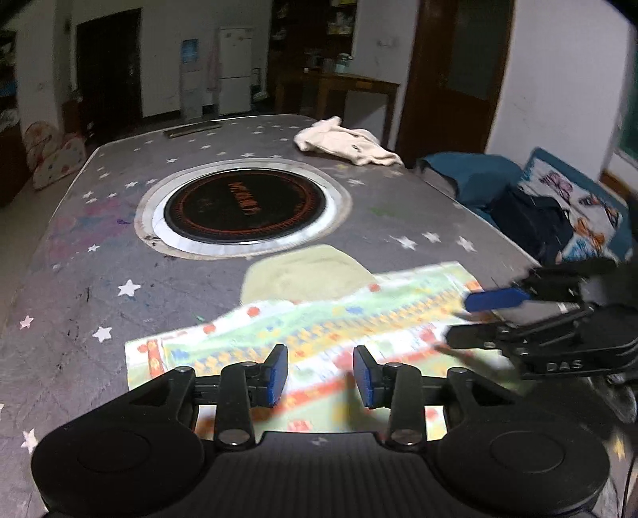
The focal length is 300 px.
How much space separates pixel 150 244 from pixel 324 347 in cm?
24.5

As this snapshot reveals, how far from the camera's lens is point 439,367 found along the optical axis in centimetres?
20.3

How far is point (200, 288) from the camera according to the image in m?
0.26

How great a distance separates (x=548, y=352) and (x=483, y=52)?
7.601ft

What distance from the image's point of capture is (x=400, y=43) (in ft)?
5.90

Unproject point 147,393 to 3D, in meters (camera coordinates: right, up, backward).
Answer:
(-0.051, -0.034, -0.073)

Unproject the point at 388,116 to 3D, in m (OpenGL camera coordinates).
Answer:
(0.586, 1.425, -2.256)

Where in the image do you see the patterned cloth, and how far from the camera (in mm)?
[319, 318], 219 mm

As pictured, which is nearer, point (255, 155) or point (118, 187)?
point (118, 187)

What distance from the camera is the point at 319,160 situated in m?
0.54

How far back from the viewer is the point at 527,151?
52.49 inches

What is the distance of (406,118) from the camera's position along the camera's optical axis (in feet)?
6.83

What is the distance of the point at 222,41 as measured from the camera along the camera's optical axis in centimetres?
288.1

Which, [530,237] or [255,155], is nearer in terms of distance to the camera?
[255,155]

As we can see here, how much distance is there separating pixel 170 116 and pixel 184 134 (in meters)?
4.01

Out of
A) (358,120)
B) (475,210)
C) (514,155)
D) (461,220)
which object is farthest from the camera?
(358,120)

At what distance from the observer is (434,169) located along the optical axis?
113.1 centimetres

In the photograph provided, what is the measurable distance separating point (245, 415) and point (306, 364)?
121 mm
